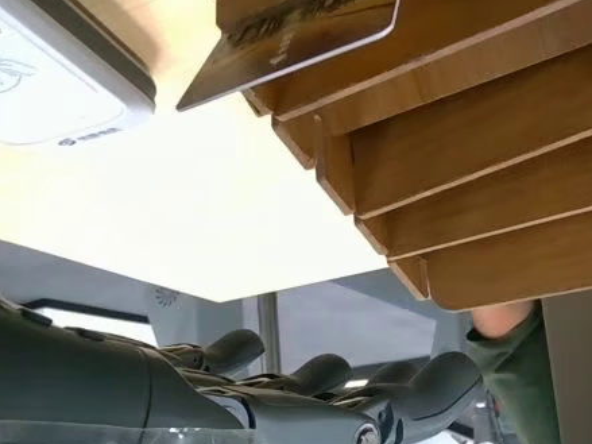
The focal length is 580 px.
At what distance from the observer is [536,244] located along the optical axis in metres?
0.216

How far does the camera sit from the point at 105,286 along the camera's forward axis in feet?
11.150

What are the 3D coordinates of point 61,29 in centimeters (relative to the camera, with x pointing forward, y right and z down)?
(23.8, -9.3, -7.7)

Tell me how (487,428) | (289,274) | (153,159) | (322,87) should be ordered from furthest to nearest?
(487,428)
(289,274)
(153,159)
(322,87)

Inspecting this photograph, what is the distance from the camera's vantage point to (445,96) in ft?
0.643

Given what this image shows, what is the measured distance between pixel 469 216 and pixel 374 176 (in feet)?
0.124

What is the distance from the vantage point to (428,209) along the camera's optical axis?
21.6cm

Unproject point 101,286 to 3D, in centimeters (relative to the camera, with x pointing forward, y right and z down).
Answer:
(339.3, -110.5, 37.2)

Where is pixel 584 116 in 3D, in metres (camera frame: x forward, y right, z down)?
(0.164, 0.084, -0.031)

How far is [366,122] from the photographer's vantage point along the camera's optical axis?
19.8 centimetres

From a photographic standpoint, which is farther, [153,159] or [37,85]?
[153,159]

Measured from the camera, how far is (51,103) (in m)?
0.273

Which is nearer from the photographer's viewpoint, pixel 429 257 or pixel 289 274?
pixel 429 257

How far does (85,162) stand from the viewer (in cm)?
39.0

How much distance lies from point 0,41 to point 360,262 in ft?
1.506

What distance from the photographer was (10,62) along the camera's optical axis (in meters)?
0.247

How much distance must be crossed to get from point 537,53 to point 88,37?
184 millimetres

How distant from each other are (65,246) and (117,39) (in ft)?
0.971

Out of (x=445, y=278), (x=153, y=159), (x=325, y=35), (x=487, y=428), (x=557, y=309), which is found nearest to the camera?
(x=325, y=35)

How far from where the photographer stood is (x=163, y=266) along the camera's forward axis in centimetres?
60.2

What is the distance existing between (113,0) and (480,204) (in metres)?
0.178
